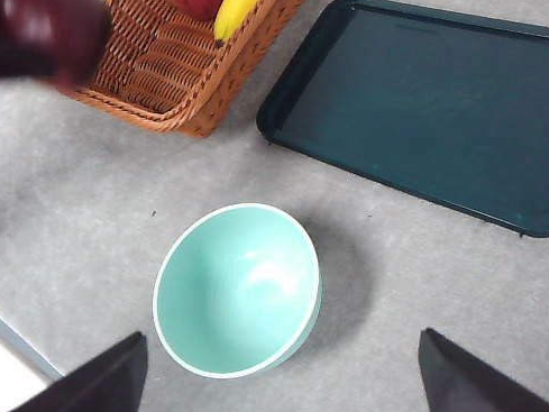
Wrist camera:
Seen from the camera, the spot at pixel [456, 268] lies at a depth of 338 mm.
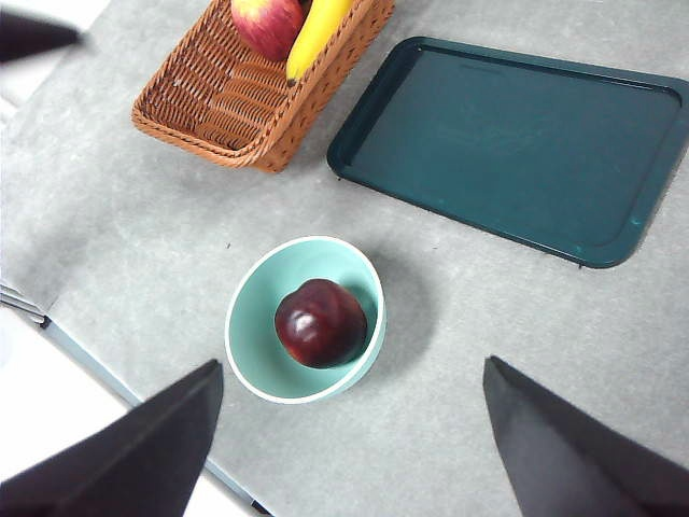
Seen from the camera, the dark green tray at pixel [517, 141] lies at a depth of 392 mm.
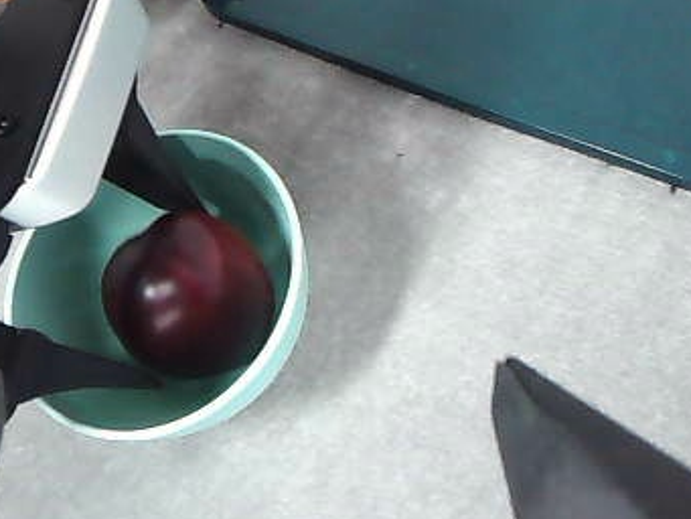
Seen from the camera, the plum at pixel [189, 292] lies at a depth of 302 mm.
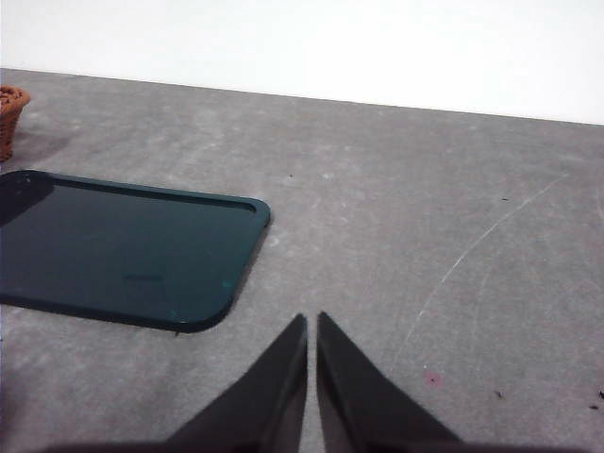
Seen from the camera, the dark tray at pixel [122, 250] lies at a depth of 333 mm.
